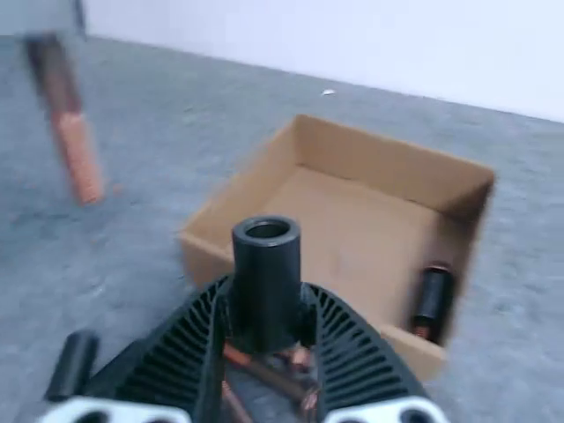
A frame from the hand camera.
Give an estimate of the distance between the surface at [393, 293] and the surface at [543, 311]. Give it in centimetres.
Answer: 9.1 cm
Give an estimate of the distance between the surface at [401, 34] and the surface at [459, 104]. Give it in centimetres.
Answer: 9.5 cm
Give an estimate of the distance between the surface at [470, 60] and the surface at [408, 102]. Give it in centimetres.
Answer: 6.9 cm
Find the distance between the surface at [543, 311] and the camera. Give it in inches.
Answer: 9.7 in
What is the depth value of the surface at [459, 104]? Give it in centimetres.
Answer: 42.4 cm
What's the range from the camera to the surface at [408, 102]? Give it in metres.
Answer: 0.430 m
